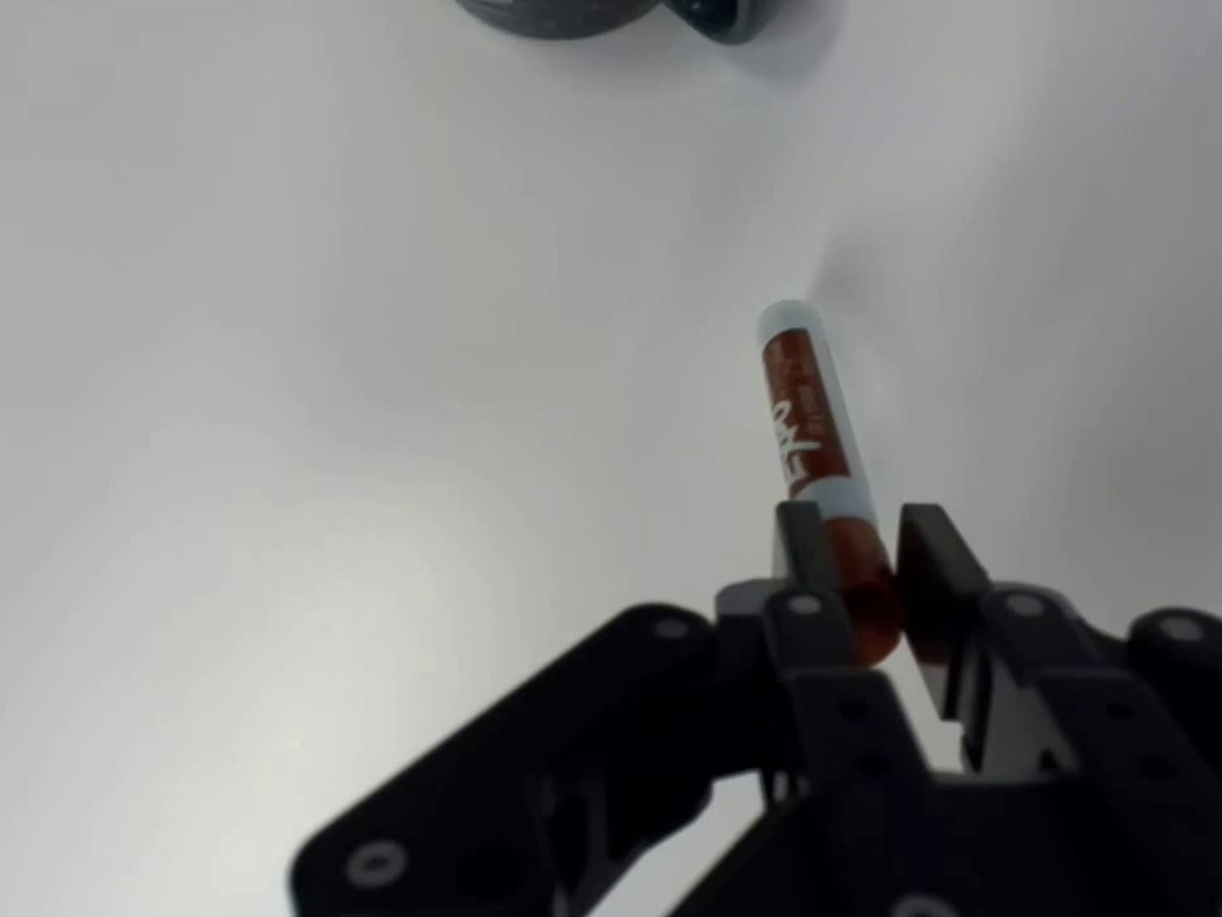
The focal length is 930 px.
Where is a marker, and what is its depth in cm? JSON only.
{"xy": [824, 475], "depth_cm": 18.5}
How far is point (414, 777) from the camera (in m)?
0.094
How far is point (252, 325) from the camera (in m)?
0.300
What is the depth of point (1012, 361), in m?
0.300
